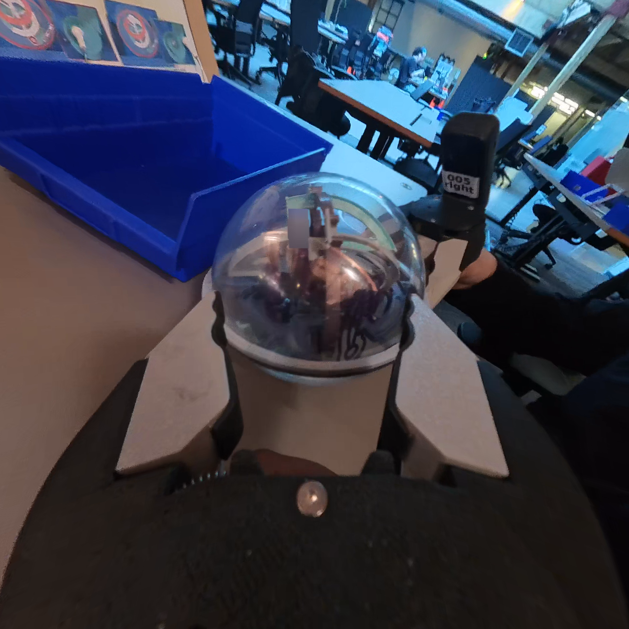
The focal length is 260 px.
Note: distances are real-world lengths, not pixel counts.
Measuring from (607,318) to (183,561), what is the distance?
1.775ft

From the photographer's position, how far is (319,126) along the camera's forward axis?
2.044 m

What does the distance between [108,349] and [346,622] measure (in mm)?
231

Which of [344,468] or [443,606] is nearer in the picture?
[443,606]

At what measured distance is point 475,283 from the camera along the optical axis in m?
0.379

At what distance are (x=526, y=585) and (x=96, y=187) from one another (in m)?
0.429

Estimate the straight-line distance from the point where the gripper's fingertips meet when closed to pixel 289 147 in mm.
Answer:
349

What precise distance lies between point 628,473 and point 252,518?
1.305 feet

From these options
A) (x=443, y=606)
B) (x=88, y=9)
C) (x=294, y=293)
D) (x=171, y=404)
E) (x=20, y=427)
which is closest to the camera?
(x=443, y=606)

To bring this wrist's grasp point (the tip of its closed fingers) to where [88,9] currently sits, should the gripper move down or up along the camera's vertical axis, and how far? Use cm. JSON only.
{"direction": "up", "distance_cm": 31.6}

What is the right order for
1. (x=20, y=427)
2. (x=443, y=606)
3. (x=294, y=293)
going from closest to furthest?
(x=443, y=606) < (x=294, y=293) < (x=20, y=427)

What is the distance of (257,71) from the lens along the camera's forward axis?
386.8 centimetres

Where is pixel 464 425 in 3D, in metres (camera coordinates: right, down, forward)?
(0.038, 0.028, 0.067)

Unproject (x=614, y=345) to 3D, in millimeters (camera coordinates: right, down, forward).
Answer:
(409, 43, 361)

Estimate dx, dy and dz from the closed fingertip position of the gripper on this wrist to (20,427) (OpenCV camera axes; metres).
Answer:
(-0.176, 0.082, 0.005)

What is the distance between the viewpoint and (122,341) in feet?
0.687

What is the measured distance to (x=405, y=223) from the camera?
0.537 feet

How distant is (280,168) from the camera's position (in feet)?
0.905

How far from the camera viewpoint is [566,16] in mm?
4831

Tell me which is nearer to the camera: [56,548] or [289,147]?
[56,548]

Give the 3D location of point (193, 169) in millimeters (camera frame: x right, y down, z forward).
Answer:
(-184, -221, 401)

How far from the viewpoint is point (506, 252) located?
294.4 centimetres

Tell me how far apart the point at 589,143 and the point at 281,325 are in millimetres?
7489

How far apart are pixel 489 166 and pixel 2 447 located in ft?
1.345

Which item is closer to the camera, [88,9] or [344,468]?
[344,468]

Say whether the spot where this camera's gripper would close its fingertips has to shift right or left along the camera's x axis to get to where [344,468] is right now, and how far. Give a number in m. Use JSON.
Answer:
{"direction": "right", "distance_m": 0.024}

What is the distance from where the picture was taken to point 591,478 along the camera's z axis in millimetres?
273
